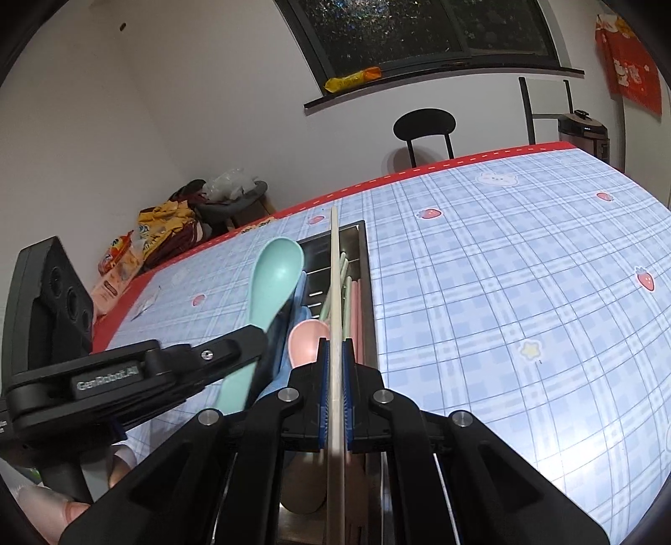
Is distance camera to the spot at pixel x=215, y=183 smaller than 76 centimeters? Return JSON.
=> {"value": false}
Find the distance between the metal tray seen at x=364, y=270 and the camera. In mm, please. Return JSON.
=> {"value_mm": 199}
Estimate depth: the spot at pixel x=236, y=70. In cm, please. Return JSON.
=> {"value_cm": 81.9}
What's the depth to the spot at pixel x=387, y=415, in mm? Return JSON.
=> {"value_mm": 71}
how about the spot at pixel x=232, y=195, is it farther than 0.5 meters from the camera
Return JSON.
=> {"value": true}
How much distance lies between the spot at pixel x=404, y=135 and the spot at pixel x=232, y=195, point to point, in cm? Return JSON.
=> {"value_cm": 72.4}
